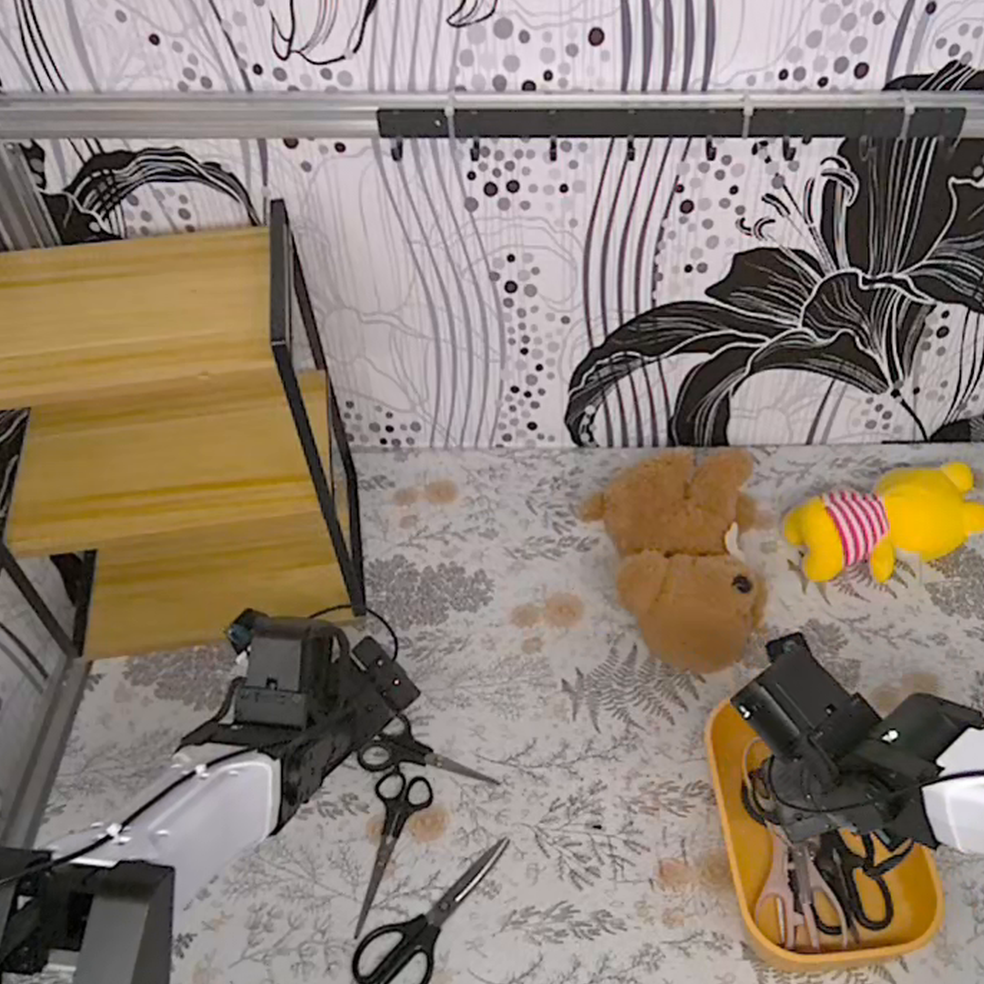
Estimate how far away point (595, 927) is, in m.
0.883
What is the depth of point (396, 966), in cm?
85.7
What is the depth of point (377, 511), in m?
1.185
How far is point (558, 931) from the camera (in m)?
0.882
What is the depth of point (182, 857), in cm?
54.2
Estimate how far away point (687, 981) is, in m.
0.856
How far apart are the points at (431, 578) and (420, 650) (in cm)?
9.1
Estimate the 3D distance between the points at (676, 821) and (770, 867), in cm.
9.5
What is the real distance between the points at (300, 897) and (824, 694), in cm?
49.8
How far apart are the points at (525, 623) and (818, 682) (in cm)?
44.8
